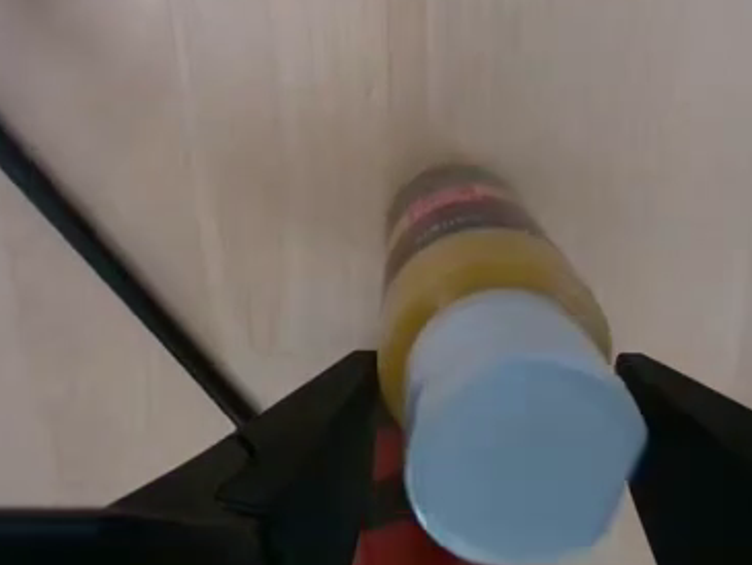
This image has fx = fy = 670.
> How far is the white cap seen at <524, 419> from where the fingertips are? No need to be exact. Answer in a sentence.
The gap from the gripper tips to the white cap seen at <524, 419> is around 4 centimetres.
